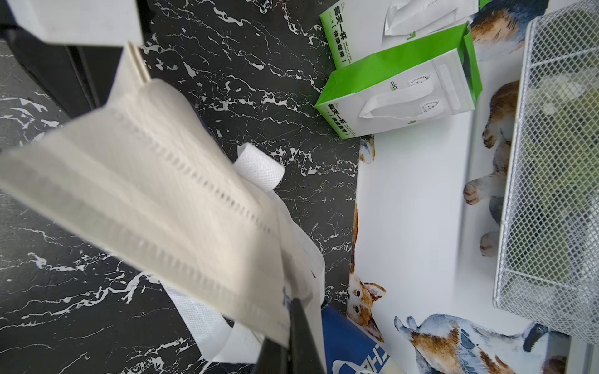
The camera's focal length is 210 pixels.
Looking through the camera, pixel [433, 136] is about 18.9 inches away.
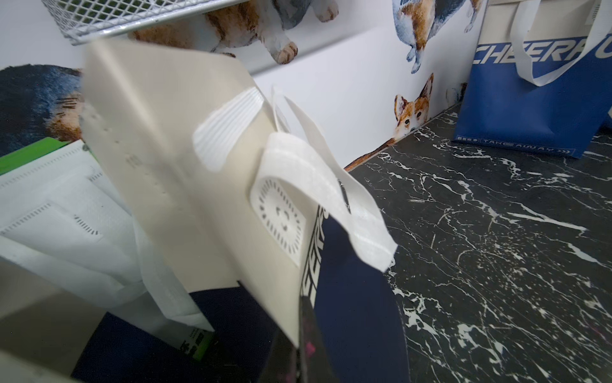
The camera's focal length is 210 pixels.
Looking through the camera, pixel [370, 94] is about 18.4 inches away.
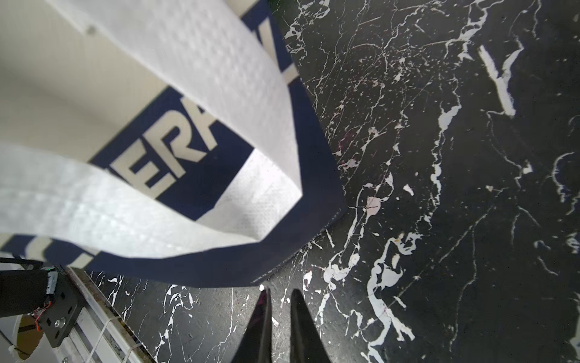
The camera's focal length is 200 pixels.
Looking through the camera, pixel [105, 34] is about 1.8 inches away.
